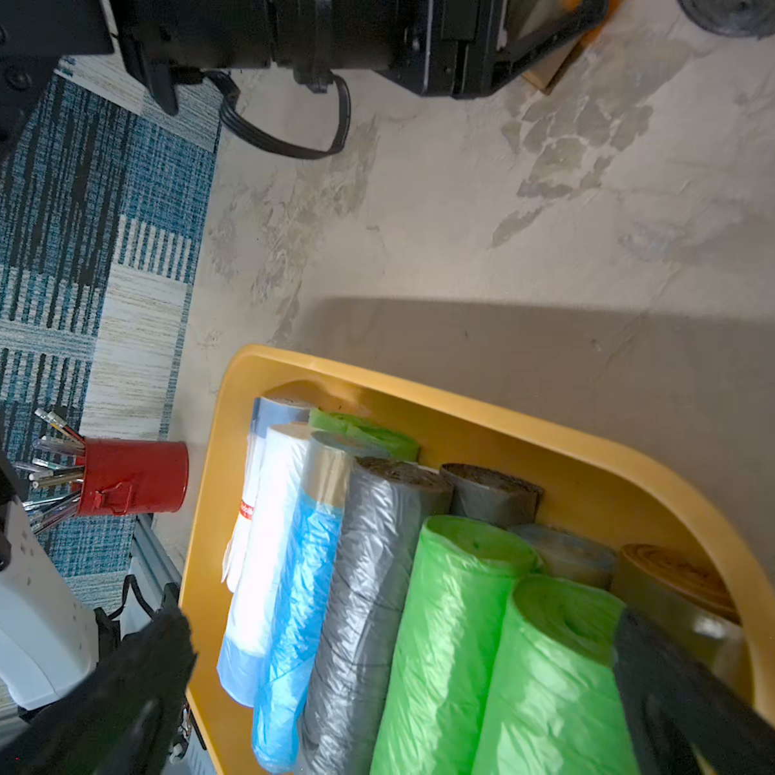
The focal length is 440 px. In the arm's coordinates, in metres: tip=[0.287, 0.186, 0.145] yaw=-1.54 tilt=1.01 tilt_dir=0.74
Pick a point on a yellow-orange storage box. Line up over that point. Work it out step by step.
Yellow-orange storage box: pixel (661, 469)
Spot straight below the gripper: (539, 594)
Offset right in the picture ≈ 0.038 m
Offset up in the picture ≈ 0.035 m
Picture right, in the arm's axes = (cos(yaw), sin(yaw)) = (cos(-1.54), sin(-1.54)) = (0.031, -1.000)
Picture up, in the arm's axes = (-sin(yaw), cos(yaw)) = (1.000, 0.031)
Move = offset right * picture right + offset up * picture up = 0.038 * (0.031, -1.000) + 0.035 * (1.000, 0.031) = (0.036, -0.037) m
New position = tip + move = (0.287, 0.186) + (0.036, -0.037) = (0.323, 0.149) m
Length of the move = sqrt(0.036^2 + (-0.037)^2) = 0.052 m
Lined up already (within 0.02 m)? 0.052 >= 0.02, so no
